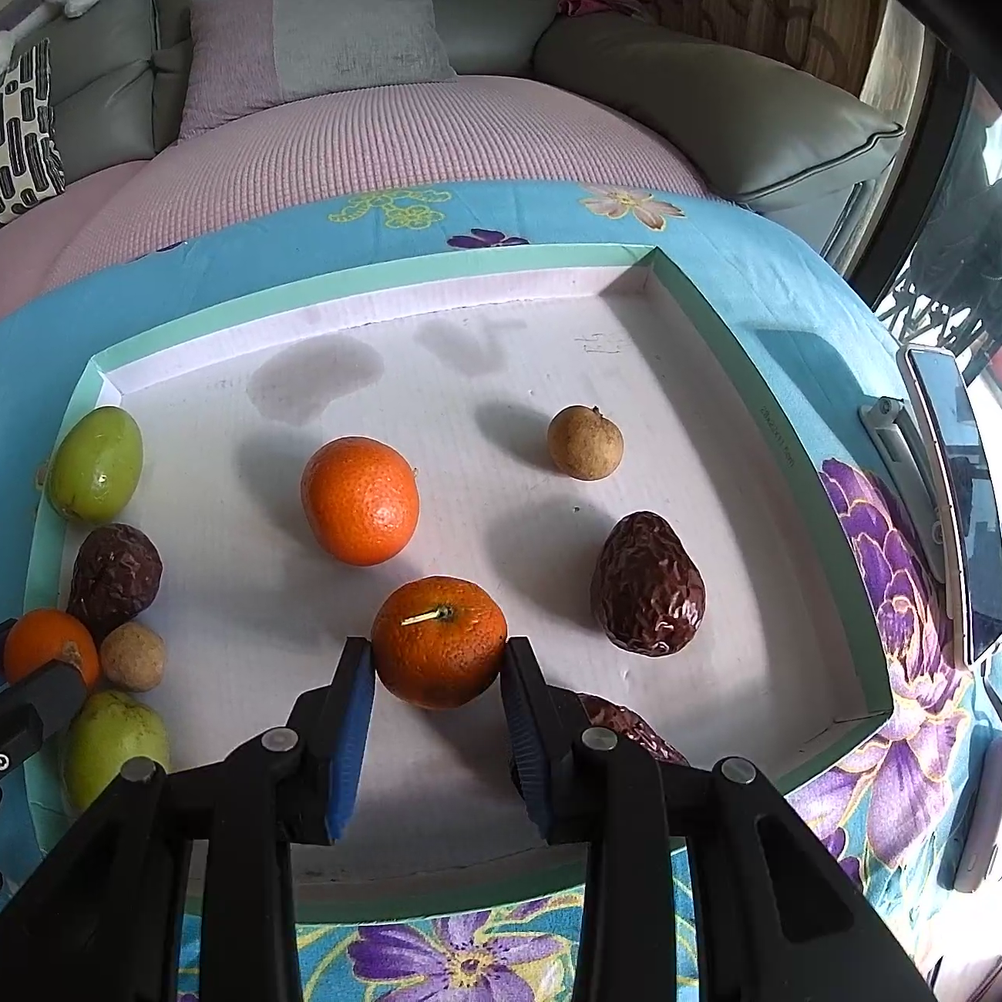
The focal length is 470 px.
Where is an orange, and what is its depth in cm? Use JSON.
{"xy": [436, 634], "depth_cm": 11.2}
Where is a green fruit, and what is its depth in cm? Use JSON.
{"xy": [98, 461], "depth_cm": 14.6}
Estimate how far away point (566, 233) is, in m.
0.240
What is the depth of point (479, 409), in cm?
18.1
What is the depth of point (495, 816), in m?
0.121
